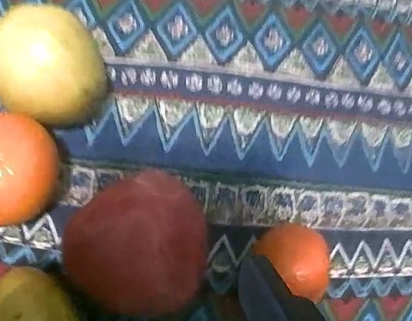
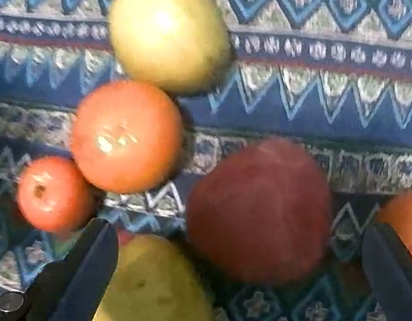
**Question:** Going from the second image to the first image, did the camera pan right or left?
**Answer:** right

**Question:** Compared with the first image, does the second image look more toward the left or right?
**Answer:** left

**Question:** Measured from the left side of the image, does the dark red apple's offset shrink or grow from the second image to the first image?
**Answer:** shrink

